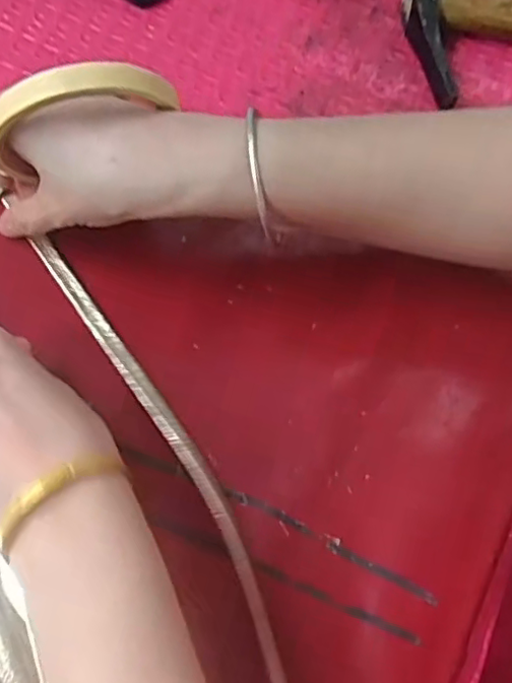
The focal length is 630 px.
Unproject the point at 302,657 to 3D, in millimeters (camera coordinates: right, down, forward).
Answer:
(21, 142, 267)

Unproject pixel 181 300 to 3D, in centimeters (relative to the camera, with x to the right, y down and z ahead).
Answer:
(-4.1, -1.9, 34.1)

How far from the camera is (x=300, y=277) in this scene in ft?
1.17

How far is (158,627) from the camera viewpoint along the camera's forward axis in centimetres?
19.0

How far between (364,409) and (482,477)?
6.6 cm

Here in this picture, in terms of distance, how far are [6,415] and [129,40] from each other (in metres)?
0.32

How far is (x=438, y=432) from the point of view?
327 millimetres

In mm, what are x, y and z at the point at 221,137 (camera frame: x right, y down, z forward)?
(-16, -81, 284)

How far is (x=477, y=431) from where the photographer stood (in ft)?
1.09

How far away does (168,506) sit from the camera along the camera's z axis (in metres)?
0.29

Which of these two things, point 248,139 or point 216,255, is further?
point 216,255

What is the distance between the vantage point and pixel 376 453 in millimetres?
315

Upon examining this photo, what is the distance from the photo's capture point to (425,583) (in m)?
0.29

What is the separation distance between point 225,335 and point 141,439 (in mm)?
72

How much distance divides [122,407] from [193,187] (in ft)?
0.35

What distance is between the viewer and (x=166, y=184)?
0.27 m

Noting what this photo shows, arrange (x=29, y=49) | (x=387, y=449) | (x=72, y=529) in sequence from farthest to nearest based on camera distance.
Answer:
(x=29, y=49), (x=387, y=449), (x=72, y=529)

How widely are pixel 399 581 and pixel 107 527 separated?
0.506 ft

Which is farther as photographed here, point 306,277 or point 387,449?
point 306,277

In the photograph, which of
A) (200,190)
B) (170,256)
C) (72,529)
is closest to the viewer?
(72,529)

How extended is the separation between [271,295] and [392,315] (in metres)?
0.06

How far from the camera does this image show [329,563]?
0.29 metres

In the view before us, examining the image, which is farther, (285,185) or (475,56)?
(475,56)
